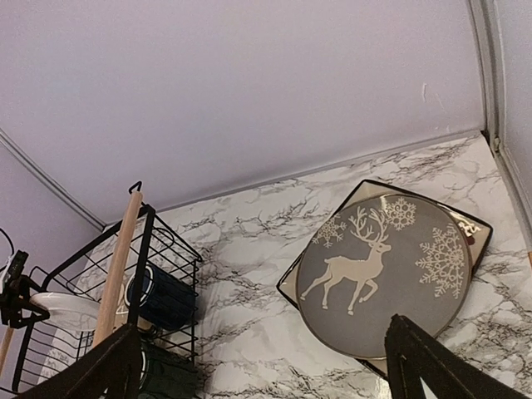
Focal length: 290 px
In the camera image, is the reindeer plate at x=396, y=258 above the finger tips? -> yes
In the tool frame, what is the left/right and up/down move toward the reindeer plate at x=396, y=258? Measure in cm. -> 16.3 cm to the right / 11.3 cm down
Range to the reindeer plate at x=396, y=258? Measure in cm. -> 31.0 cm
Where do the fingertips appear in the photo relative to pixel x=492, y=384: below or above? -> above
